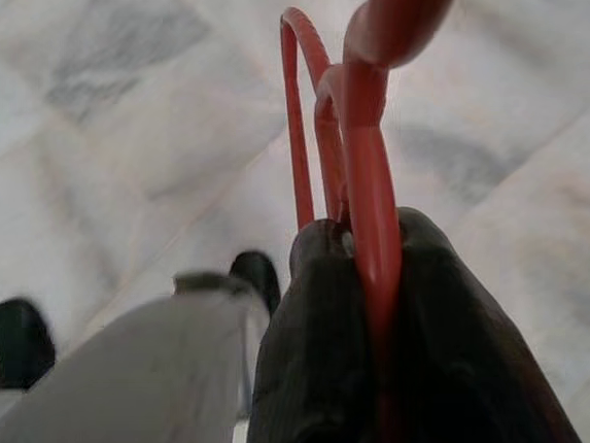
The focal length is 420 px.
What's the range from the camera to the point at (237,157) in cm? 60.3
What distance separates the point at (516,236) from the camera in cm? 61.6
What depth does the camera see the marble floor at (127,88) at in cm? 60.0
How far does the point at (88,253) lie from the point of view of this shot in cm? 60.5
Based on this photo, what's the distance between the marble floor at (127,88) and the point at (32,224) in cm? 24.1
